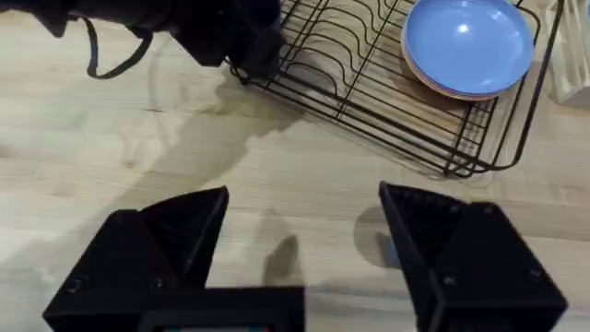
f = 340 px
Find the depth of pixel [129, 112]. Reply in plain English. In camera coordinates, pixel [129, 112] has a depth of 486 millimeters.
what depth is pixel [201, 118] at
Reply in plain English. Pixel [201, 118] has a depth from the camera of 483 millimeters.
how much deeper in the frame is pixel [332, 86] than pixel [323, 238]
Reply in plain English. The offset in depth of pixel [332, 86] relative to pixel [323, 238] is 76 millimeters.
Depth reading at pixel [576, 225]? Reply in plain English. From where the picture was taken, pixel [576, 225] is about 436 millimeters away.
